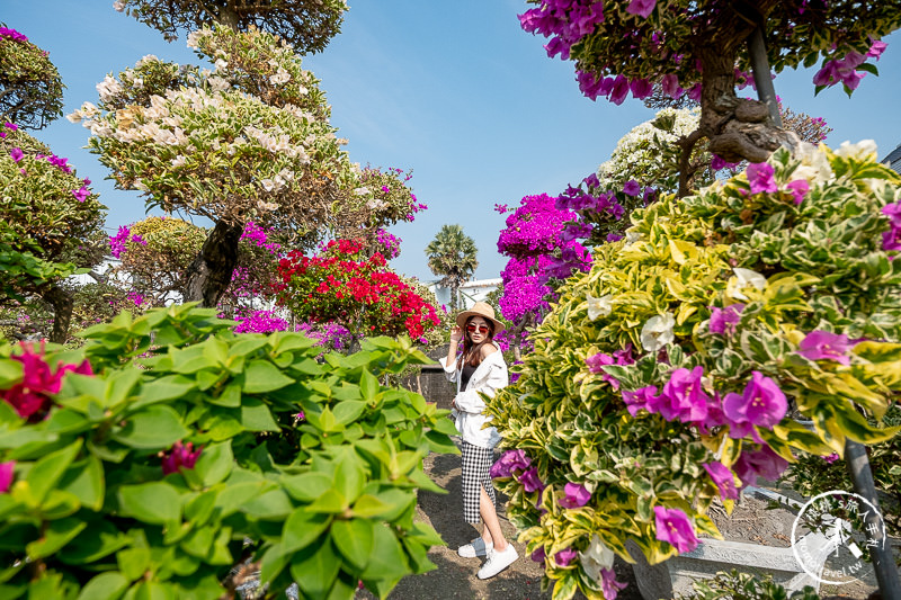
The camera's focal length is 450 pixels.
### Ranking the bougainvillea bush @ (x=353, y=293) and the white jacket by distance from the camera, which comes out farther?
The bougainvillea bush.

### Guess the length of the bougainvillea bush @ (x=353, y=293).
5.6 feet.

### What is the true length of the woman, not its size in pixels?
5.8 feet.

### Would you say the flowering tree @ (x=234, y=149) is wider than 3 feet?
Yes.

